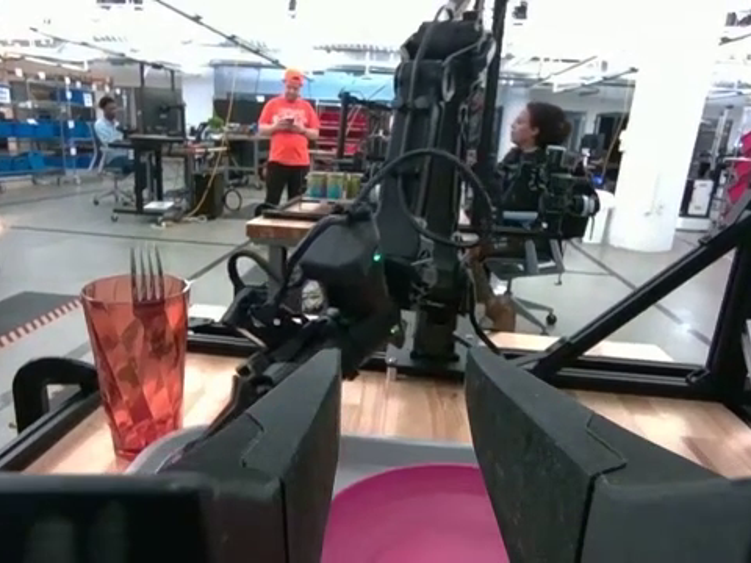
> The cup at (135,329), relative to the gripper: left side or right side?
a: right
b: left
b: left
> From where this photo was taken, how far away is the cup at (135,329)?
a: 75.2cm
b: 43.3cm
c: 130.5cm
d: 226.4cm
b: 43.3cm
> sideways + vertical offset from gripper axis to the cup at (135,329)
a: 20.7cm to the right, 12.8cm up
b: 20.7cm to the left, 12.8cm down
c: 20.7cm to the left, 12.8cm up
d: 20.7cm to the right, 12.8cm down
b: 20.7cm to the left, 12.8cm down
